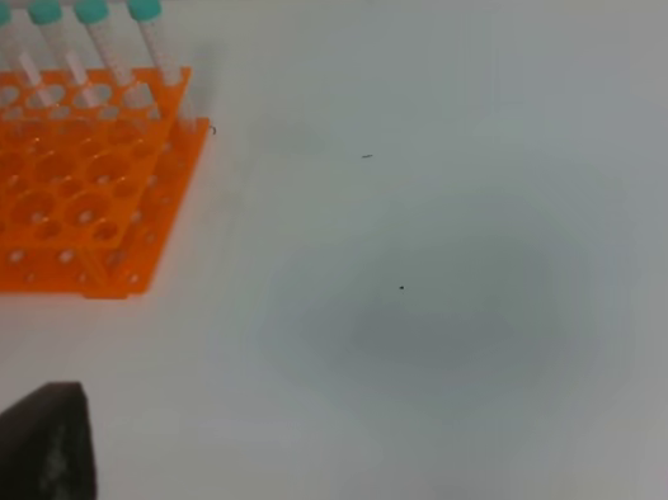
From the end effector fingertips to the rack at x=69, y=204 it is 39.5cm.
